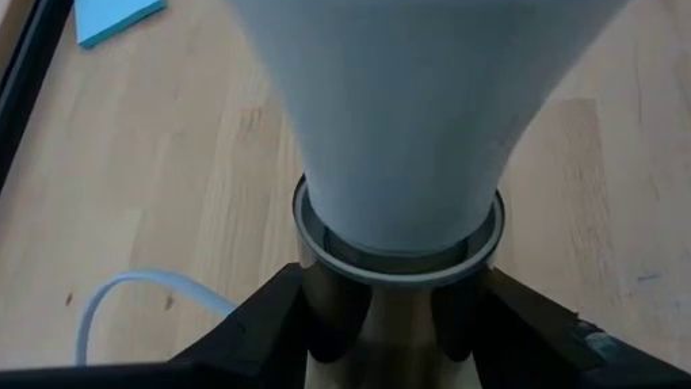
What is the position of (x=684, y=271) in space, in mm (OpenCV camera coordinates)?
(142, 32, 180)

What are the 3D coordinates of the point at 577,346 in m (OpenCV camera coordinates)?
(0.035, 0.023, 0.065)

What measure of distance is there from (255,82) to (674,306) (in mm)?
248

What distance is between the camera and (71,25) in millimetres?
355

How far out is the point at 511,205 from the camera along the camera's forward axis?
0.209 m

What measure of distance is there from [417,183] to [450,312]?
29mm

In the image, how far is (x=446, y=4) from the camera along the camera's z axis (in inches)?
1.64

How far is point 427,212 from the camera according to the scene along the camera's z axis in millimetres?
62

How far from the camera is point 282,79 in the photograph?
0.055 metres

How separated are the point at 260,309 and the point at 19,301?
269 millimetres

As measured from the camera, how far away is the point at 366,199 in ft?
0.202

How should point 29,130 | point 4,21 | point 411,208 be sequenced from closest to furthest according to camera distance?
1. point 411,208
2. point 29,130
3. point 4,21

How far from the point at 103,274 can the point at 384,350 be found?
0.235 meters

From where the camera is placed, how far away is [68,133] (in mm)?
310

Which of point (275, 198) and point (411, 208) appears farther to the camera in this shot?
point (275, 198)

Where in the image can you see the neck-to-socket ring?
(400, 278)

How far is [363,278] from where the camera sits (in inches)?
2.72

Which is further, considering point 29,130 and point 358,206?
point 29,130
